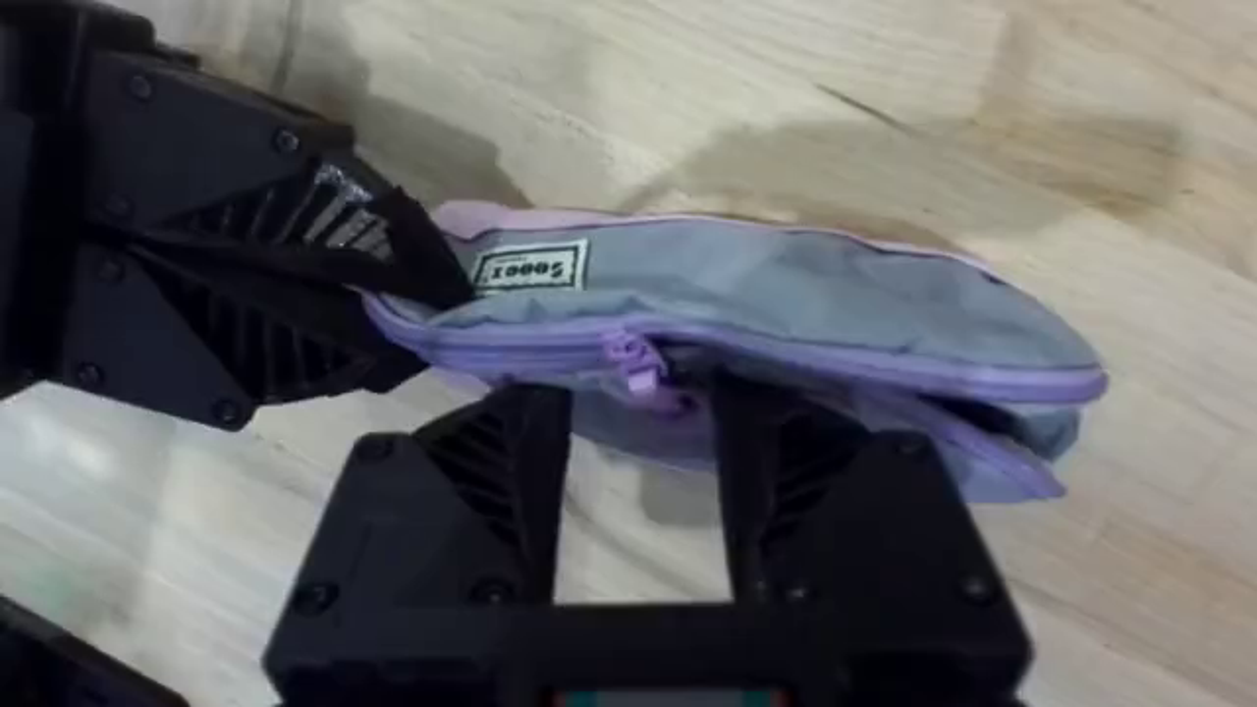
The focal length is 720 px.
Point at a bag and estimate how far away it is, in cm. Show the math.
Location: (786, 315)
Edges: (364, 301), (1103, 390)
Size in the image = √((1103 − 364)² + (390 − 301)²) = 744 px
True size ≈ 20.3 cm
Distance from the camera = focal length × true size / size in the image = 720 × 20.3 / 744 = 19.6 cm
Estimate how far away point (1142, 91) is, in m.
0.237
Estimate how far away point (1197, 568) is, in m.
0.261
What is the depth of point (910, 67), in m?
0.247
